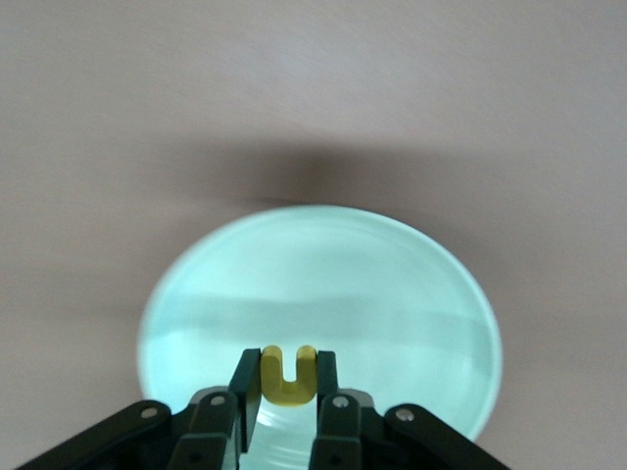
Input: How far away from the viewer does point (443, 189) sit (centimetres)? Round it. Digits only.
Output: 20
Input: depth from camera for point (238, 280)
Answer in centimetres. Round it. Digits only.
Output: 22
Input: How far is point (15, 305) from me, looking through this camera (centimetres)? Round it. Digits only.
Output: 23
